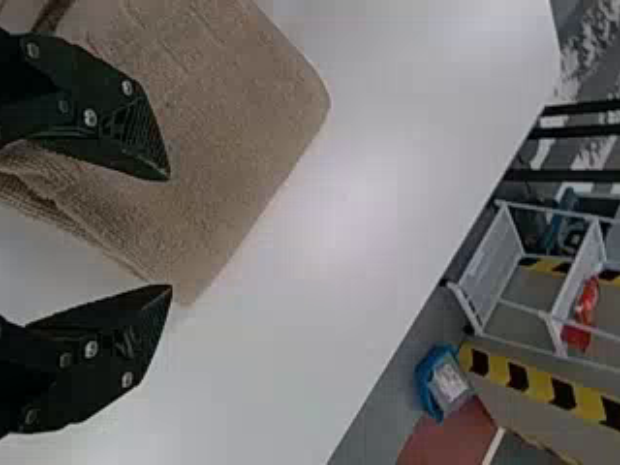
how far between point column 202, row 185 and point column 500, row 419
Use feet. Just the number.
8.7
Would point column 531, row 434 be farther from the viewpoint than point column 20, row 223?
yes
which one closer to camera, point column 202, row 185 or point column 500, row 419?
point column 202, row 185
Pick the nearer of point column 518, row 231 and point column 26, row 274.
point column 26, row 274
